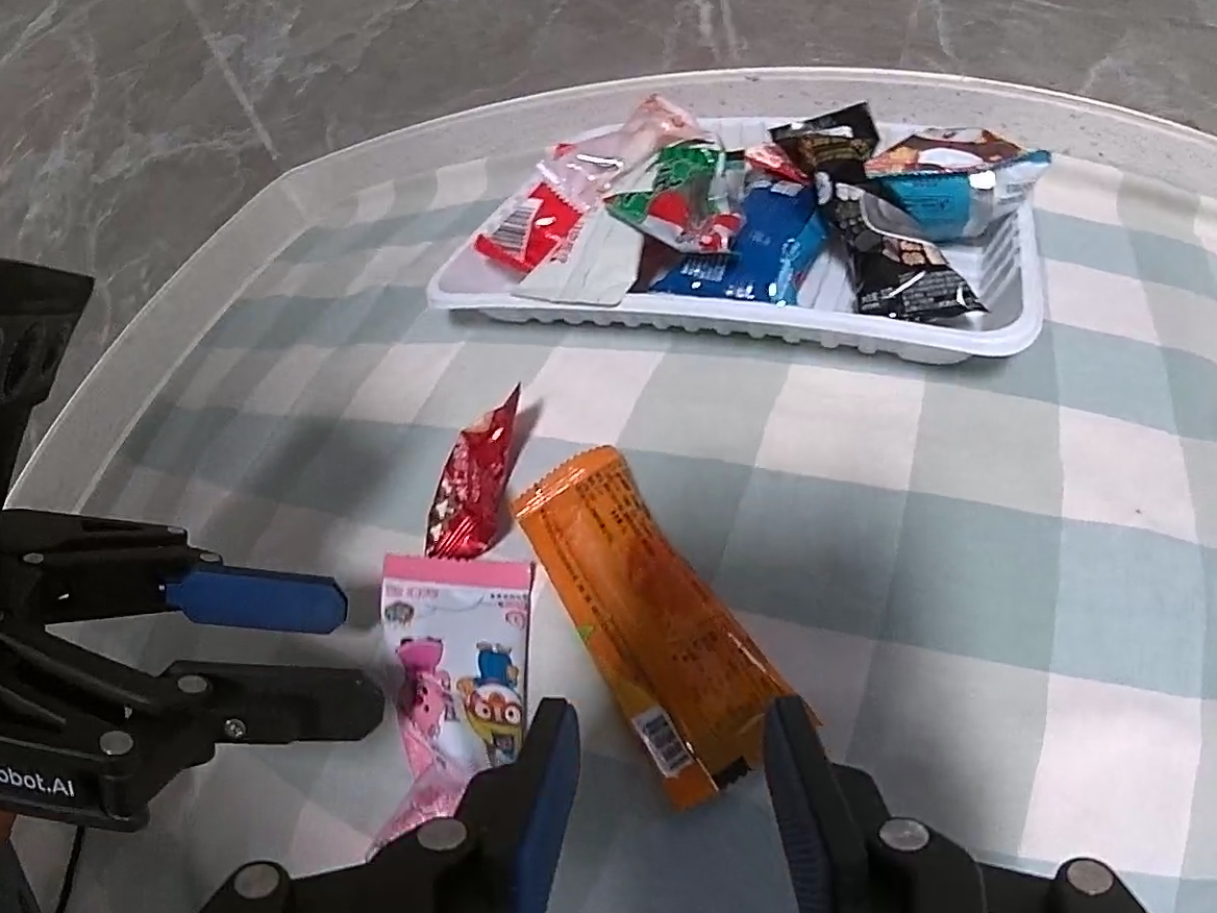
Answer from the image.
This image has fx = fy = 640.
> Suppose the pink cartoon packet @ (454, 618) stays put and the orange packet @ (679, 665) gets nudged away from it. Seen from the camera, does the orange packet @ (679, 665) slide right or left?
right
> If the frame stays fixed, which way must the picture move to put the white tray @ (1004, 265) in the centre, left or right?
left
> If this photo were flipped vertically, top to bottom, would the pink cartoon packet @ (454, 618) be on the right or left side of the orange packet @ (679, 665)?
left
